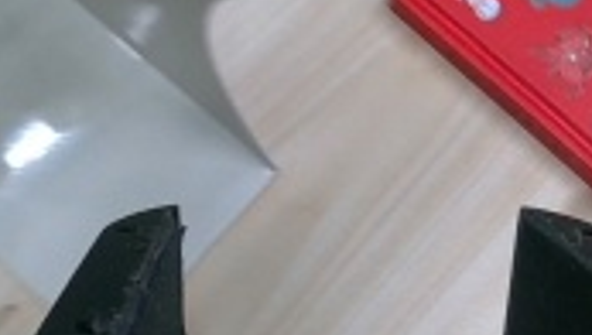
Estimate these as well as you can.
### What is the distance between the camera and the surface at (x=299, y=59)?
The depth is 10.7 inches.

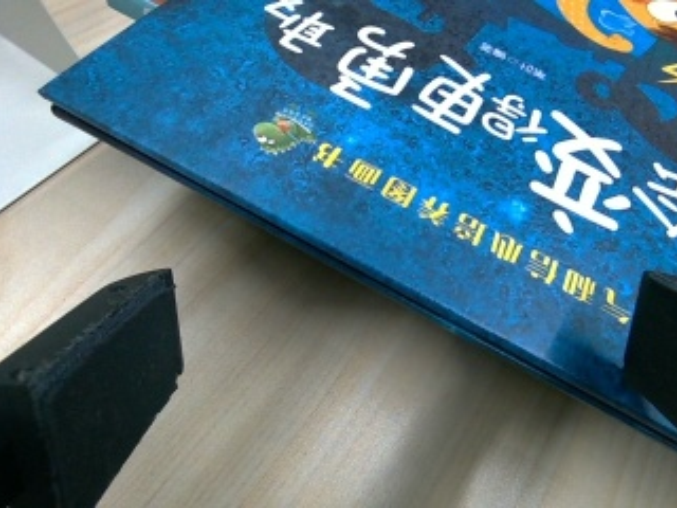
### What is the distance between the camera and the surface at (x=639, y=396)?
The depth is 3.3 inches.

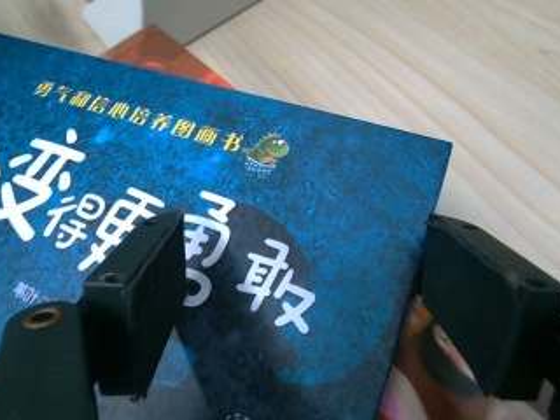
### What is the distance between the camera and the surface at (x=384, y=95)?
The depth is 7.1 inches.

